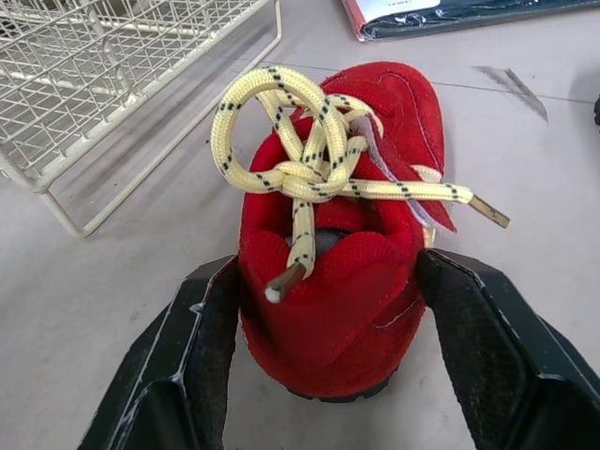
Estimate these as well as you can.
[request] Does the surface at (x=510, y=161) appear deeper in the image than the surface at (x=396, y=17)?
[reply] no
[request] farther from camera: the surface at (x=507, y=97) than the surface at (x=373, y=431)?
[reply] yes
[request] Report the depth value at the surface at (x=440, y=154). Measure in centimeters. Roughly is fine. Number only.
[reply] 15
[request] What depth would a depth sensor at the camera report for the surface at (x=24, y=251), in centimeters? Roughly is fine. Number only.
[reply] 16
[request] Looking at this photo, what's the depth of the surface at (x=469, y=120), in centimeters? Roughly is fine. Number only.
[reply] 18
